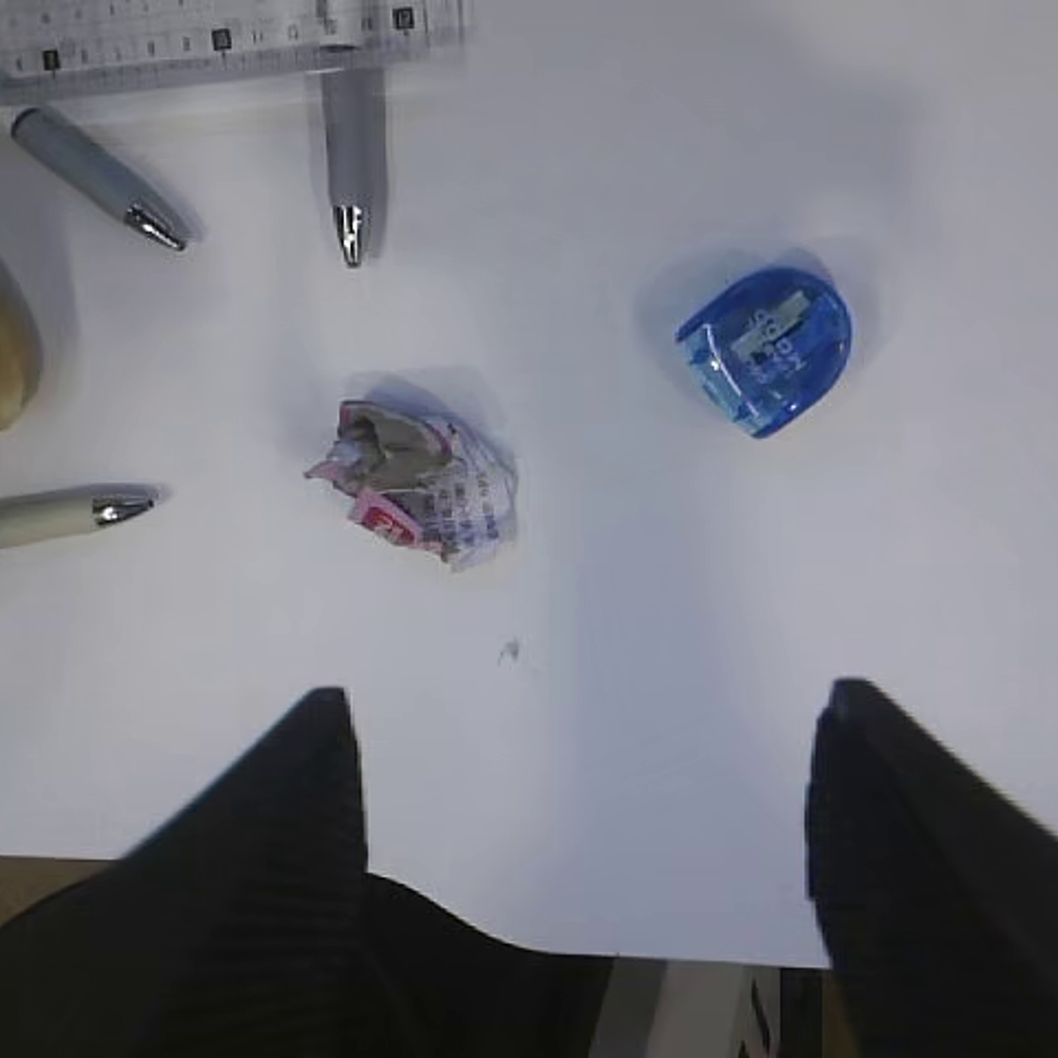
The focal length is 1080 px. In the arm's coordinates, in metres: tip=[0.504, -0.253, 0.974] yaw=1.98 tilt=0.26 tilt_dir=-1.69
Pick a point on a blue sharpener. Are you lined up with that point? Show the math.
Blue sharpener: at (768, 347)
Spot straight below the gripper: (708, 401)
Gap right in the image: about 0.015 m
Gap up in the image: about 0.014 m
Image right, in the arm's axes = (cos(yaw), sin(yaw)) = (cos(1.98), sin(1.98)) = (-0.398, 0.917)
Image up, in the arm's axes = (-sin(yaw), cos(yaw)) = (-0.917, -0.398)
Move = gap right * image right + gap up * image up = 0.015 * (-0.398, 0.917) + 0.014 * (-0.917, -0.398) = (-0.019, 0.008) m
Target = tip + move = (0.504, -0.253) + (-0.019, 0.008) = (0.485, -0.245) m
Length of the move = sqrt((-0.019)^2 + 0.008^2) = 0.021 m
Lined up (within 0.02 m)? 0.021 >= 0.02, so no
